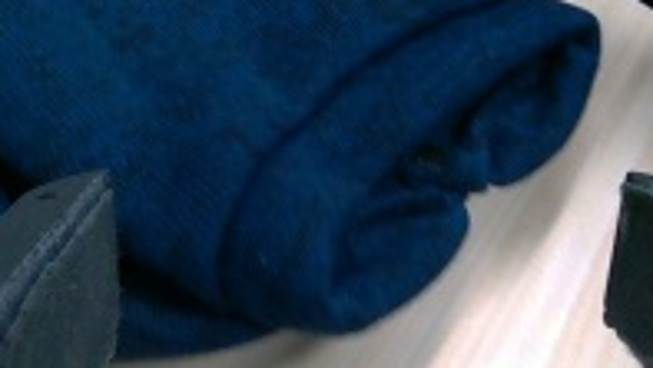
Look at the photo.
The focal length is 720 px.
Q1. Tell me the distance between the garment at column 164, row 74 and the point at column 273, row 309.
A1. About 0.062 metres.

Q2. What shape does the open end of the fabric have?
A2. It is a rounded, flattened opening with a fold or dip along its lower edge.

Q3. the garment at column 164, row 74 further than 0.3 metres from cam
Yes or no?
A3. No.

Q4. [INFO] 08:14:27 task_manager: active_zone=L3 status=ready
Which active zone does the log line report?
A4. The log line reports the active zone as L3.

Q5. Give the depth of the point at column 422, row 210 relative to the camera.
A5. About 0.181 metres.

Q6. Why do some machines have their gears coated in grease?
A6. Grease reduces friction and wear between the moving gear teeth.

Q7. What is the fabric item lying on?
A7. It is lying on a pale surface that looks like wood grain.

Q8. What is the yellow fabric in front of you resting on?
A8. The fabric is blue, not yellow.

